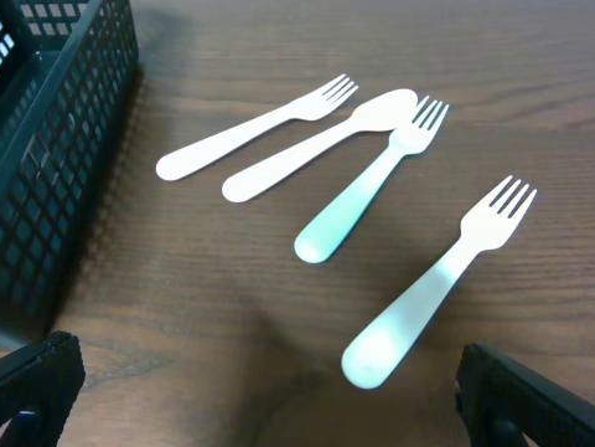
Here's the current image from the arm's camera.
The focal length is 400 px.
From the wrist cam's point of view, where is the black basket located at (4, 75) relative to the gripper's aim, horizontally and vertically? Reply in plain English.
Just 21.5 centimetres left and 4.5 centimetres up.
How far does the camera sit from the black basket? Reply in plain English.
About 32.3 centimetres.
